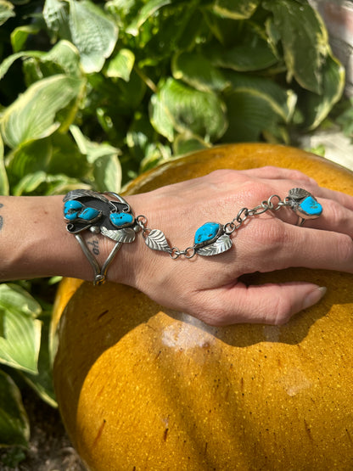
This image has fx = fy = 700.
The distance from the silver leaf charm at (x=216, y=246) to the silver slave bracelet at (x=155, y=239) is 4.4 centimetres.
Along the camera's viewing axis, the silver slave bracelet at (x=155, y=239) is 46.8 centimetres out.
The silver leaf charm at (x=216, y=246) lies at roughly 45.1 centimetres from the camera.
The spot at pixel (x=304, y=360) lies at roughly 44.9 centimetres from the camera.
